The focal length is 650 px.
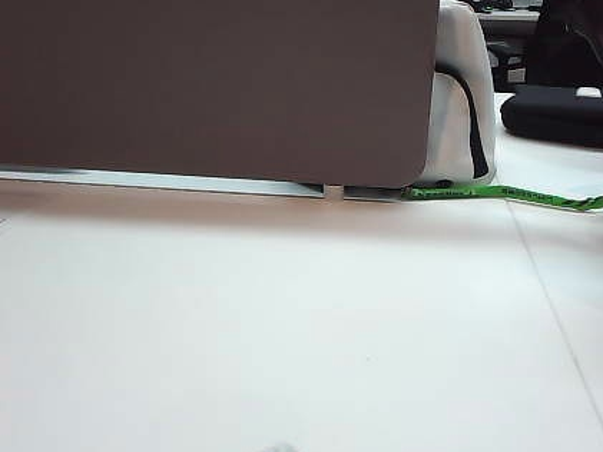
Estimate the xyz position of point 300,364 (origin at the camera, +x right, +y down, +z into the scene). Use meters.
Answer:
(-0.001, 0.093, 0.442)

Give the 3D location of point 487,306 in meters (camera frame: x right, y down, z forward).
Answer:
(0.148, 0.064, 0.512)

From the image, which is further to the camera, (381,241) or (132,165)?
(132,165)

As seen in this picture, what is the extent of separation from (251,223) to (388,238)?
14.0 centimetres

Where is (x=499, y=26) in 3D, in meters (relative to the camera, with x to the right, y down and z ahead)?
(1.082, -1.095, 3.487)

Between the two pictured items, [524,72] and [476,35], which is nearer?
[476,35]

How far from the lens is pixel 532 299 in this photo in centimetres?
52.5

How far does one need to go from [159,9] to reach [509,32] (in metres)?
3.215

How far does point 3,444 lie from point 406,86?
0.475 metres

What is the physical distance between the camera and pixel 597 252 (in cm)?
60.9

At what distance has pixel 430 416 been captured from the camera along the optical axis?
1.282ft

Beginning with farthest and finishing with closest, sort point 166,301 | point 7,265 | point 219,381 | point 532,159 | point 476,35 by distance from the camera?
point 532,159 > point 476,35 > point 7,265 > point 166,301 > point 219,381

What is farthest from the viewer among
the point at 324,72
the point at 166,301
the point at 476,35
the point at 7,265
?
the point at 476,35

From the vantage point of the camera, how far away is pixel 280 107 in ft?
2.264

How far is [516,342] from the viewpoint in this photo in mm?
466

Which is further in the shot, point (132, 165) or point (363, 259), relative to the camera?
point (132, 165)

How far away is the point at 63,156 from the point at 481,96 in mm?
482

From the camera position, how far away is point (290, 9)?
0.646 metres

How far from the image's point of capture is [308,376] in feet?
1.404

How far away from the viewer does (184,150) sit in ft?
2.385

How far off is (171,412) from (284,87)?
1.267 ft

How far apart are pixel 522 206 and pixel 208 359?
0.428 meters

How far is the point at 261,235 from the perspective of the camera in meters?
0.641
